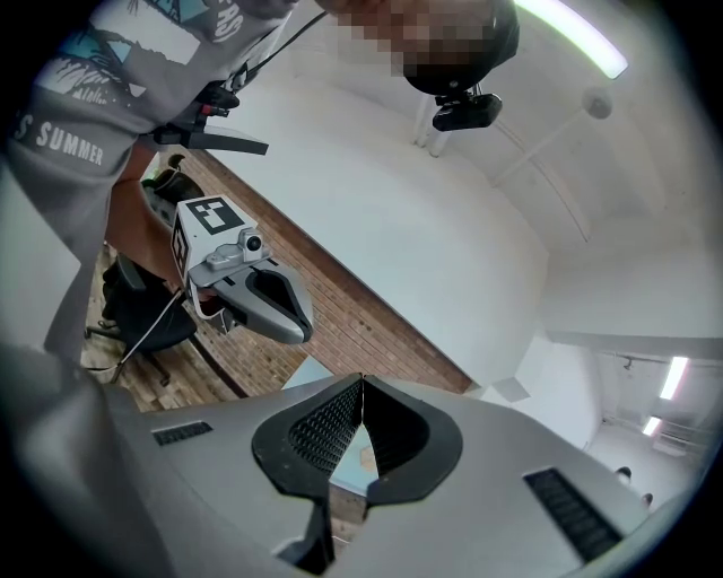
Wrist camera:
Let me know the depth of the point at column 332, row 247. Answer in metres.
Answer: I'd estimate 1.158 metres.
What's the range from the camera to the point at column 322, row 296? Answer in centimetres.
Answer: About 127.0 centimetres.
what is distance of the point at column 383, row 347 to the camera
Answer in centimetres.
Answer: Roughly 127.4 centimetres from the viewpoint.
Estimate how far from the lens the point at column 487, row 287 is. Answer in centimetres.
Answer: It's 120.8 centimetres away.
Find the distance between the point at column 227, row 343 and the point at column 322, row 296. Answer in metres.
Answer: Roughly 0.927 metres in a straight line.
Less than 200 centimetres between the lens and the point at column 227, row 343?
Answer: yes
